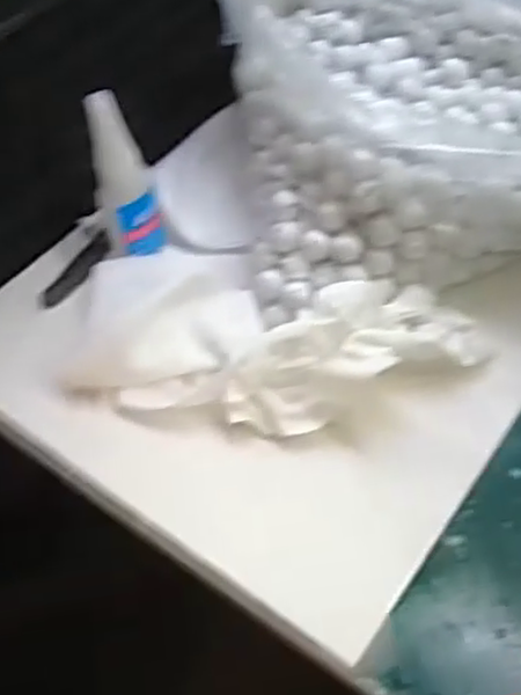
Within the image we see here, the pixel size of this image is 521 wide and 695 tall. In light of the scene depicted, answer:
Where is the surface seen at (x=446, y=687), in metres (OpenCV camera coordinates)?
(0.076, 0.139, 0.335)

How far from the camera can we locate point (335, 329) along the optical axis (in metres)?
0.404

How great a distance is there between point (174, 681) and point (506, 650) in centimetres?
58.3

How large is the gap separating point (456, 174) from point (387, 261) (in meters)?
0.057

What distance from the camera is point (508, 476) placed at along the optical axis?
1.272 feet

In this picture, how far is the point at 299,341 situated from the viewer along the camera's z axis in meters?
0.401

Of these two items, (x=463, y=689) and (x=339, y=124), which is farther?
(x=339, y=124)

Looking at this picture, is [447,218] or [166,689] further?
[166,689]

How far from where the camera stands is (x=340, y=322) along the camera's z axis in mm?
404

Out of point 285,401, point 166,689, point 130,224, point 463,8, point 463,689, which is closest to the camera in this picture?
point 463,689

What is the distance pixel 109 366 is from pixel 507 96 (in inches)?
10.52

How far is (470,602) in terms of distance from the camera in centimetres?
35.5

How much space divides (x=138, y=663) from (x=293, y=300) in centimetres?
56.5

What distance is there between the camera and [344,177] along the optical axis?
0.424 meters

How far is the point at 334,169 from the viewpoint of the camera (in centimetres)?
42.6

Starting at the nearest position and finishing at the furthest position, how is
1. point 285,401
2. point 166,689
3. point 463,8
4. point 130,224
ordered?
point 285,401
point 130,224
point 463,8
point 166,689

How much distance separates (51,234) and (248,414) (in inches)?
7.38

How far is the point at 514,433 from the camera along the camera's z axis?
1.329 ft

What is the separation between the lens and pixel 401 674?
0.339m

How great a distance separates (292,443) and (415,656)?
115 millimetres

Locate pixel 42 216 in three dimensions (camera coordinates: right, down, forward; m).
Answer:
(-0.129, -0.078, 0.488)

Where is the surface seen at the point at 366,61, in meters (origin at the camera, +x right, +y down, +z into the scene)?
(0.064, -0.173, 0.490)

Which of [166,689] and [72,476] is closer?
[72,476]
